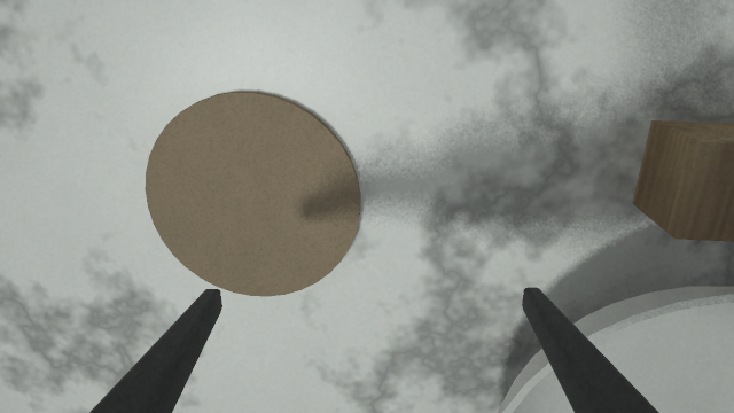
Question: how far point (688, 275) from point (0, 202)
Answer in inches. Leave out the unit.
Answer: 11.5

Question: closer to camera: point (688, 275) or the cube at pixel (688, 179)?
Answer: cube at pixel (688, 179)

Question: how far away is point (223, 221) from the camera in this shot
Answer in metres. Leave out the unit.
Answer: 0.207

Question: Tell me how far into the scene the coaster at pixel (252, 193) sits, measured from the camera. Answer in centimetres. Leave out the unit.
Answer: 20.2

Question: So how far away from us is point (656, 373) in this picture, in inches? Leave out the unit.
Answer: 8.7

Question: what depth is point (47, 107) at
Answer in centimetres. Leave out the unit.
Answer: 19.8

